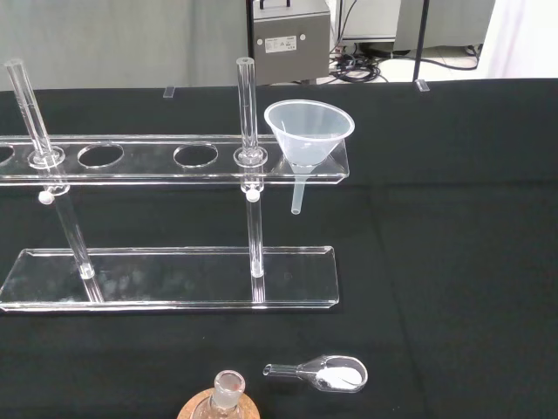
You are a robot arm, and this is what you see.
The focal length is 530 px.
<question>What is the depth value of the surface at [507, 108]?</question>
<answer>about 98.1 centimeters</answer>
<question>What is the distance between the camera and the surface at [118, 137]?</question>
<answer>about 57.3 centimeters</answer>
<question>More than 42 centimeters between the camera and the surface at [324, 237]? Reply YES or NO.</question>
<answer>YES</answer>
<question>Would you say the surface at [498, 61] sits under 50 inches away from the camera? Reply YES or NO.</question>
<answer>NO</answer>
